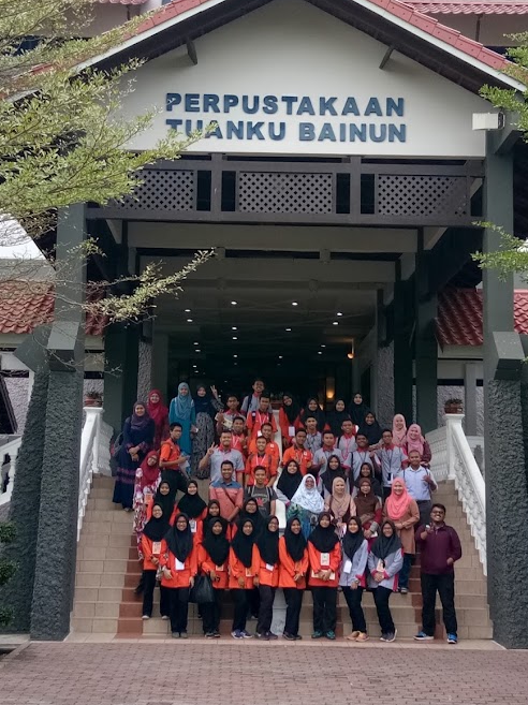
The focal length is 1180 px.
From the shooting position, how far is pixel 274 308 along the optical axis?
2282 cm

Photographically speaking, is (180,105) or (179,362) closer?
(180,105)

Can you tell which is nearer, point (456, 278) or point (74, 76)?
point (74, 76)

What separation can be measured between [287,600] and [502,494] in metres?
2.61

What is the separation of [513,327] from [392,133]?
263cm

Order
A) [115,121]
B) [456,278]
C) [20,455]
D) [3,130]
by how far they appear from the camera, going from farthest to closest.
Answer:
[456,278], [20,455], [115,121], [3,130]

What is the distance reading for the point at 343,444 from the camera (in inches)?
584

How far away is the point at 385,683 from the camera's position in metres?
10.1

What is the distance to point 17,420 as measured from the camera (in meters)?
22.6

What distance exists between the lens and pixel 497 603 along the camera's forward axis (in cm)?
1266

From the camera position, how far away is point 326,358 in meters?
29.2

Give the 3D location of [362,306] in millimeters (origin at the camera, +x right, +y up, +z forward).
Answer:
(1890, 888, 22657)

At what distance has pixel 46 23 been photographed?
935 cm

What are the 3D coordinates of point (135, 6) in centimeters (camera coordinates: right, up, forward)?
(-273, 735, 2502)

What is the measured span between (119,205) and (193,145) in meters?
1.16

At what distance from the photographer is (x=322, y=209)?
540 inches

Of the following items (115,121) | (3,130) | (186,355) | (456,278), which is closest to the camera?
(3,130)

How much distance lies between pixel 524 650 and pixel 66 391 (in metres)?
5.58

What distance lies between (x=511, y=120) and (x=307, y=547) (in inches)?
201

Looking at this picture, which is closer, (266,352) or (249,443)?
(249,443)

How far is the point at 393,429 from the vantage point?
615 inches

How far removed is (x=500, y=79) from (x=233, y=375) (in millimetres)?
18747

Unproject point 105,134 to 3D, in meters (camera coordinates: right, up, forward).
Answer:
(-1.21, 1.66, 8.98)
